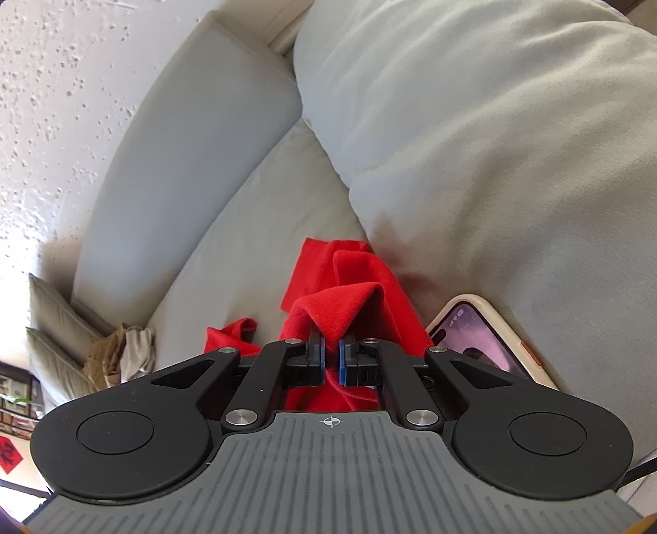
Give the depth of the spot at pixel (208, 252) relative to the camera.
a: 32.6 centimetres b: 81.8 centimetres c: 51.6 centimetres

c: 51.6 centimetres

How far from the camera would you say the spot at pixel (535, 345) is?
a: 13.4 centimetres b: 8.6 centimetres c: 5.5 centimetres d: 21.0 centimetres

a: 13.4 centimetres

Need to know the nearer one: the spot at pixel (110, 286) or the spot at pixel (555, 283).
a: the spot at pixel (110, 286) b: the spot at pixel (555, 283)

b: the spot at pixel (555, 283)

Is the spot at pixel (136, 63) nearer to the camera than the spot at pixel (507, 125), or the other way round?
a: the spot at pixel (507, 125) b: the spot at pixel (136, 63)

a: the spot at pixel (507, 125)

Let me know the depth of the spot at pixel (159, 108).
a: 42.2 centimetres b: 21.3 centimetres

a: 42.2 centimetres

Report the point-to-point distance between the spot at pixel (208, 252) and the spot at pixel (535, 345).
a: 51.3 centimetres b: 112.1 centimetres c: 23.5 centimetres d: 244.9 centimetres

a: 51.3 centimetres

